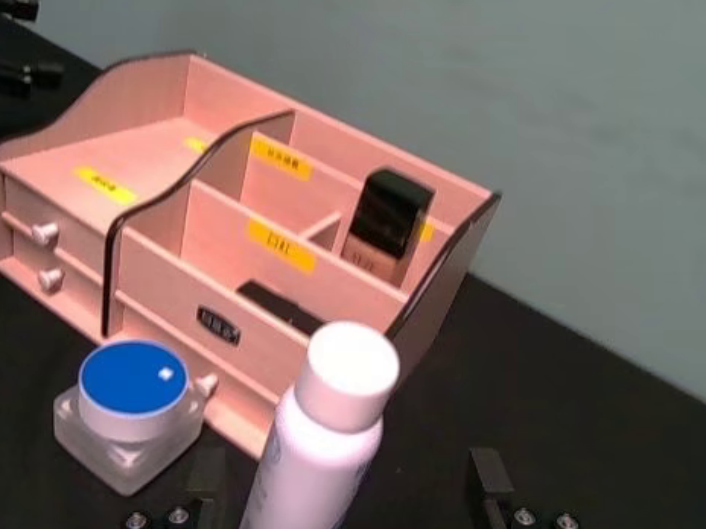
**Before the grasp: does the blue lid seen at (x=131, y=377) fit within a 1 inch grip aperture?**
no

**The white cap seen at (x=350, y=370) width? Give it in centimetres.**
I'd put it at 3.1 centimetres.

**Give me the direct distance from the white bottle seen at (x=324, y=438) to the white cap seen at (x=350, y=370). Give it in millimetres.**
28 millimetres or so.

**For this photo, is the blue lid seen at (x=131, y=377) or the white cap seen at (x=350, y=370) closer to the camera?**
The white cap, it seems.

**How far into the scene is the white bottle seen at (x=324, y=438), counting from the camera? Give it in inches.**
Roughly 8.7 inches.

